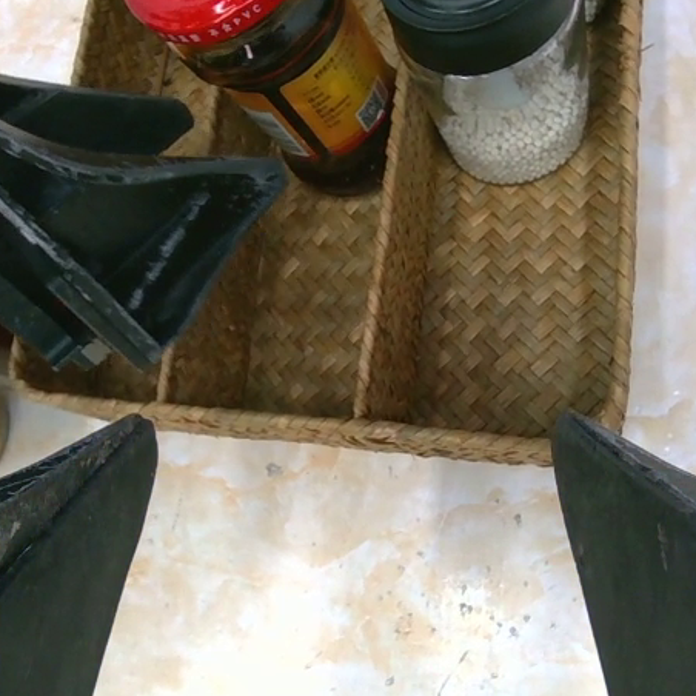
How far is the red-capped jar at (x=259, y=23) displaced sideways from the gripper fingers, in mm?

left: 31 millimeters

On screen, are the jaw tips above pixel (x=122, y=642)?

yes

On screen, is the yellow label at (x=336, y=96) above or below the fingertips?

above

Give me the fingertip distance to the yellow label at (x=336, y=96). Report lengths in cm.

15.1 centimeters

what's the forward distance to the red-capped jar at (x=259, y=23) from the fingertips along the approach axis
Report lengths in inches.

5.2 inches

